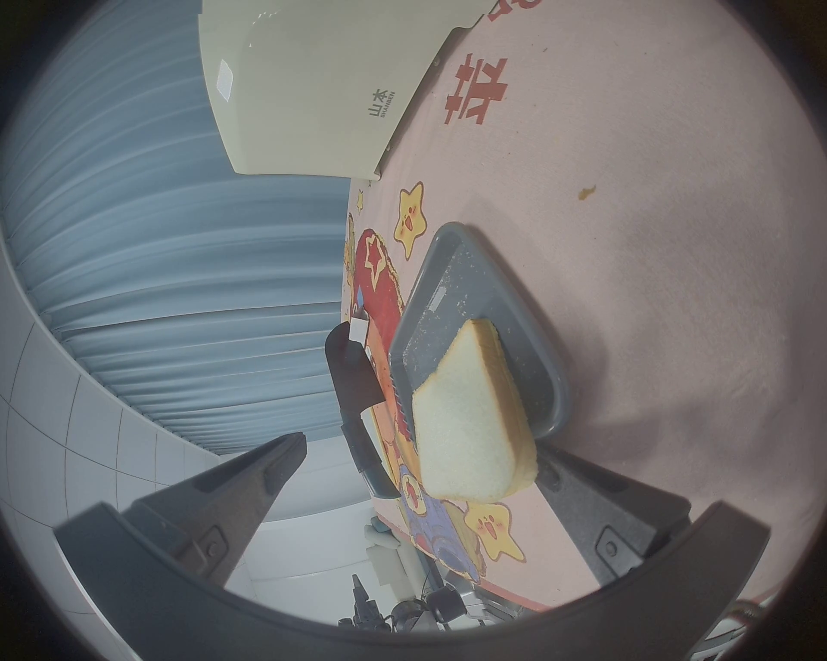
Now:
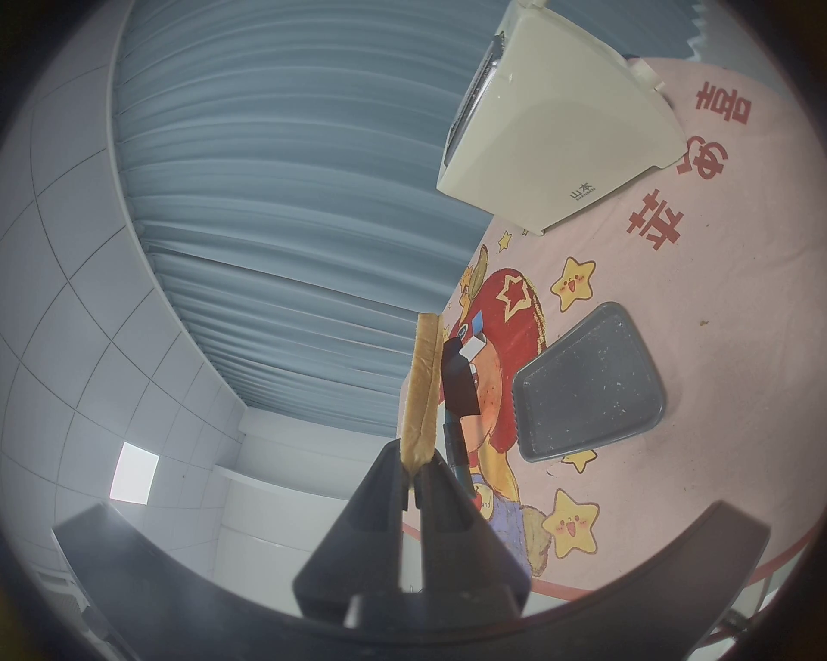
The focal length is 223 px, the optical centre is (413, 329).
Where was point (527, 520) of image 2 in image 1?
[451, 515]
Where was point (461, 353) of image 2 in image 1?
[352, 338]
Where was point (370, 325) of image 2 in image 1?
[295, 331]
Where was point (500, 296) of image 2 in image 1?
[366, 263]
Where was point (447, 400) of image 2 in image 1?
[340, 397]
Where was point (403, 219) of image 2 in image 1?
[286, 212]
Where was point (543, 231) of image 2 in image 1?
[377, 173]
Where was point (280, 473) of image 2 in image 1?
[279, 506]
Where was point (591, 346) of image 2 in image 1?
[436, 293]
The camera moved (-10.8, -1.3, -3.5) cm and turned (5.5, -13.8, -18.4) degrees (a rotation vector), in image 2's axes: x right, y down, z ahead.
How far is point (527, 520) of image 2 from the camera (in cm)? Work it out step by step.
Match in image 1: (451, 515)
Lens distortion: too large to triangulate
Estimated depth ≈ 17.6 cm
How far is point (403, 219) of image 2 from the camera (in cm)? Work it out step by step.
Match in image 1: (286, 212)
Lens distortion: too large to triangulate
Estimated depth ≈ 92.4 cm
